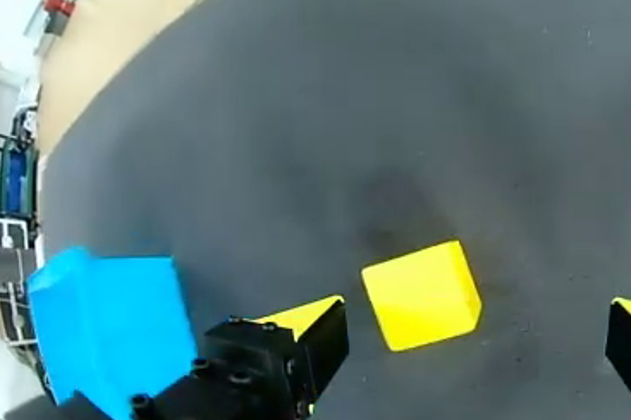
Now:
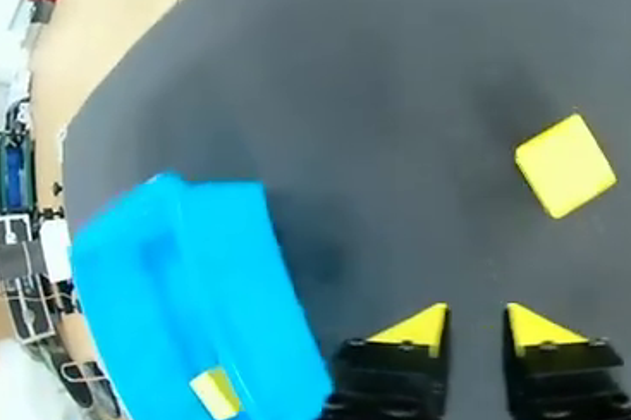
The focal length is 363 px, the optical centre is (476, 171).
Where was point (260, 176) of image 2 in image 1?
[173, 248]
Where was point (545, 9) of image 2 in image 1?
[438, 84]
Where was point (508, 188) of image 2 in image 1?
hidden
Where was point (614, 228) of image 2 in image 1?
[509, 350]
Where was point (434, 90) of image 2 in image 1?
[312, 182]
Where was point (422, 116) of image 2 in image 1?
[300, 209]
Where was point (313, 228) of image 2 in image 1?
[213, 307]
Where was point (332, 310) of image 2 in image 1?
hidden
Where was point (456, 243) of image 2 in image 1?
hidden
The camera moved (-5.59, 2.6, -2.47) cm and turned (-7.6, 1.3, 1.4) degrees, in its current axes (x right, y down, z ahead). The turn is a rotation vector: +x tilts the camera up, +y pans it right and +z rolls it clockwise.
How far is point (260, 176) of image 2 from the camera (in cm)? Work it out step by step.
In image 1: (173, 248)
Lens distortion: too large to triangulate
Estimated depth ≈ 17.7 cm
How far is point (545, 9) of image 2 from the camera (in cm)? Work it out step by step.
In image 1: (438, 84)
Lens distortion: too large to triangulate
Estimated depth ≈ 16.9 cm
